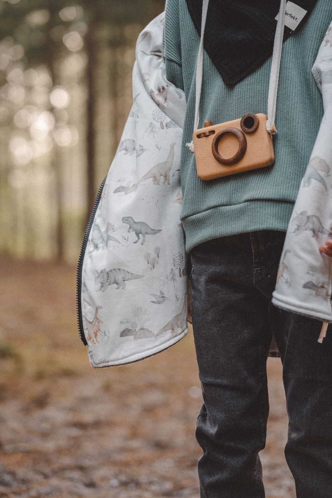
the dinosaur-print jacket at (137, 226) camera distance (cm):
90
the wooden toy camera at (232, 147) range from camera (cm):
82
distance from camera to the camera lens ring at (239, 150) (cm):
81
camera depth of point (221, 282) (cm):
85
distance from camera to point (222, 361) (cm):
86
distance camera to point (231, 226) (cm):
82
